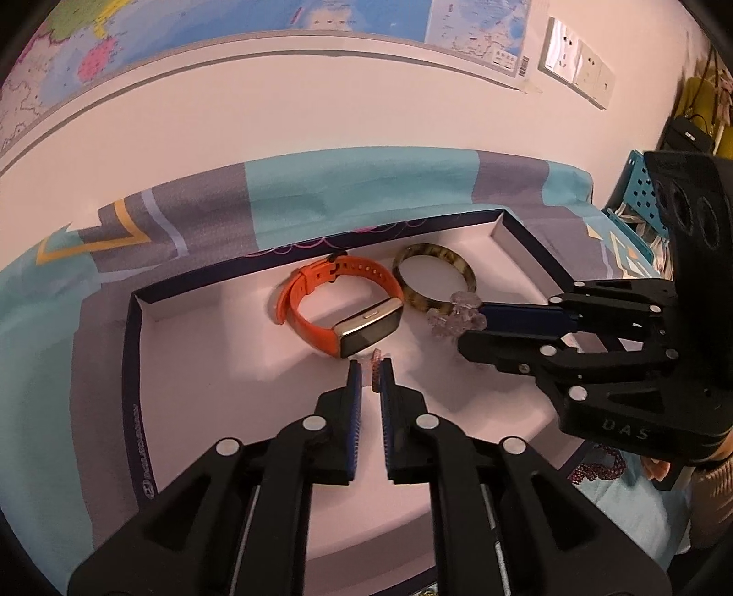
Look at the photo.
Input: Do you know how wide the orange smartwatch is, in cm?
Output: Edge to edge, the orange smartwatch spans 6.8 centimeters.
